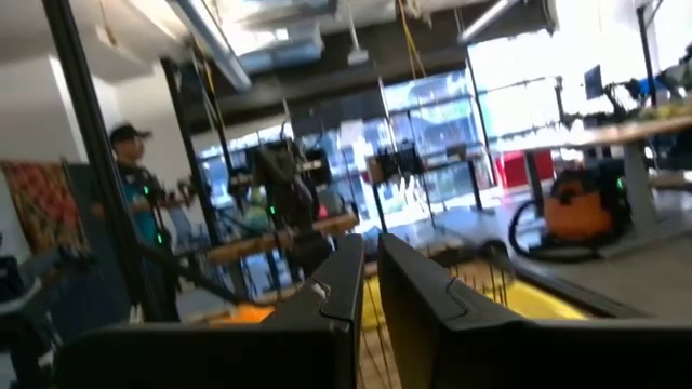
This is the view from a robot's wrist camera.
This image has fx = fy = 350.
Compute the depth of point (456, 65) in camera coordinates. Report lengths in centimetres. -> About 463.2 centimetres from the camera.
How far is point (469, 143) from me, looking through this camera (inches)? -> Somewhere near 185.4 inches.
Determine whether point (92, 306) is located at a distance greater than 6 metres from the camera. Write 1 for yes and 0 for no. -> 0
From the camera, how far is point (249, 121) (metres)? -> Estimated at 4.681 metres.
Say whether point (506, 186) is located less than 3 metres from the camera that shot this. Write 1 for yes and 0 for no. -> 0
